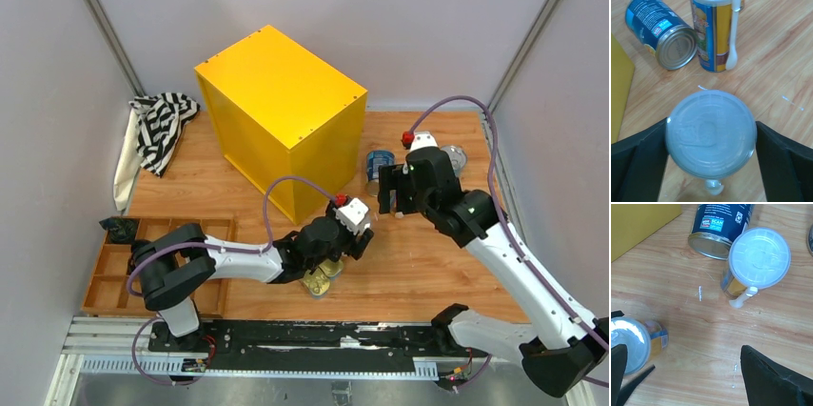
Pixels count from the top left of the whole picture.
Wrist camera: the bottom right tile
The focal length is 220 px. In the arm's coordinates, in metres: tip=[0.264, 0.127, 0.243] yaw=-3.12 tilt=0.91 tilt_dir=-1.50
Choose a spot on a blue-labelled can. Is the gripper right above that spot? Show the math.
Blue-labelled can: at (724, 215)
Going straight down, the gripper lands at: (695, 339)
Error right in the image ~ 0.043 m
Error up in the image ~ 0.172 m
Image right, in the arm's axes = (cos(yaw), sin(yaw)) = (cos(-3.12), sin(-3.12)) = (-1.000, -0.022)
Image up, in the arm's axes = (-sin(yaw), cos(yaw)) = (0.022, -1.000)
Move = error right * image right + error up * image up = 0.043 * (-1.000, -0.022) + 0.172 * (0.022, -1.000) = (-0.039, -0.173) m
Target = tip + move = (0.264, 0.127) + (-0.039, -0.173) = (0.225, -0.046) m
Length of the move = sqrt((-0.039)**2 + (-0.173)**2) = 0.177 m
Lined up (within 0.02 m)? 0.177 >= 0.02, so no
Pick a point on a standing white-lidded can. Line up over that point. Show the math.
Standing white-lidded can: at (759, 257)
Going straight down, the gripper lands at: (695, 339)
Error right in the image ~ 0.075 m
Error up in the image ~ 0.093 m
Image right, in the arm's axes = (cos(yaw), sin(yaw)) = (cos(-3.12), sin(-3.12)) = (-1.000, -0.022)
Image up, in the arm's axes = (-sin(yaw), cos(yaw)) = (0.022, -1.000)
Move = error right * image right + error up * image up = 0.075 * (-1.000, -0.022) + 0.093 * (0.022, -1.000) = (-0.073, -0.095) m
Target = tip + move = (0.264, 0.127) + (-0.073, -0.095) = (0.191, 0.032) m
Length of the move = sqrt((-0.073)**2 + (-0.095)**2) = 0.120 m
Lined up to begin with (within 0.02 m)? 0.120 >= 0.02, so no
